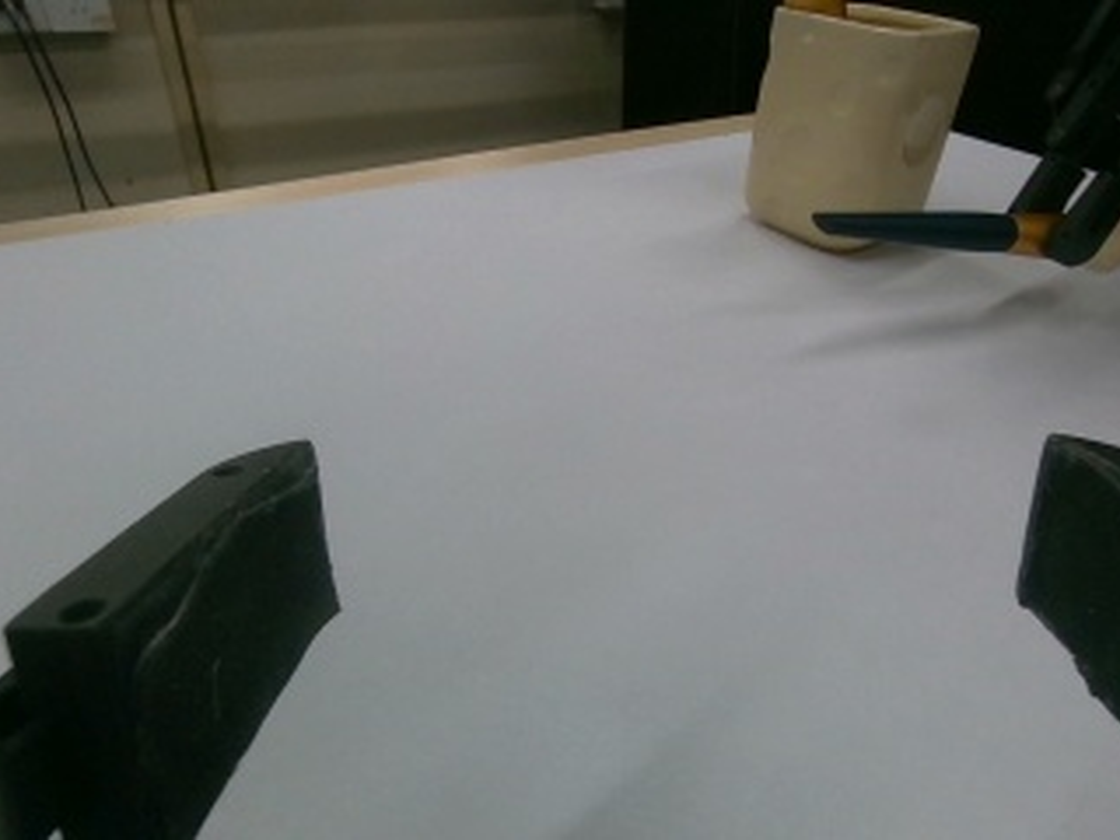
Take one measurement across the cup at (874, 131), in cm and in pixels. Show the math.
Physical size ≈ 9.6 cm
Edges: (757, 109), (942, 144)
Size in pixels = sqrt((942 - 757)^2 + (144 - 109)^2) = 188 px
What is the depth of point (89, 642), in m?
0.06
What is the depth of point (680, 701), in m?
0.18
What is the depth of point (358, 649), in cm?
18.4
